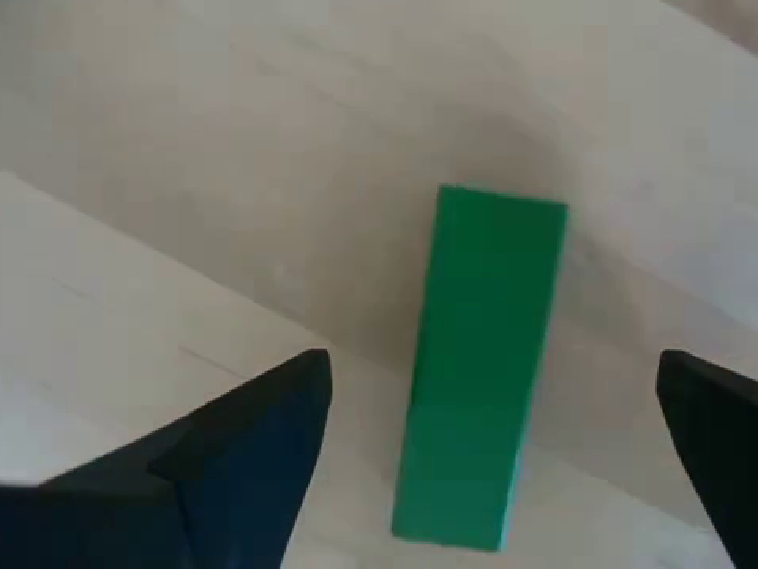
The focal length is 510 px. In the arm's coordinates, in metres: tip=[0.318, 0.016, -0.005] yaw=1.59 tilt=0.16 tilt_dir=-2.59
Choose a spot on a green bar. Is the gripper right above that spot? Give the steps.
Green bar: at (480, 364)
Spot straight below the gripper: (503, 367)
Gap right in the image ≈ -0.005 m
Gap up in the image ≈ 0.004 m
Image right, in the arm's axes = (cos(yaw), sin(yaw)) = (cos(1.59), sin(1.59)) = (-0.019, 1.000)
Image up, in the arm's axes = (-sin(yaw), cos(yaw)) = (-1.000, -0.019)
Move = gap right × image right + gap up × image up = -0.005 × (-0.019, 1.000) + 0.004 × (-1.000, -0.019) = (-0.004, -0.005) m
Target = tip + move = (0.318, 0.016) + (-0.004, -0.005) = (0.314, 0.011) m
Distance to move = √((-0.004)² + (-0.005)²) = 0.006 m
Lined up (within 0.02 m)? 0.006 < 0.02, so yes
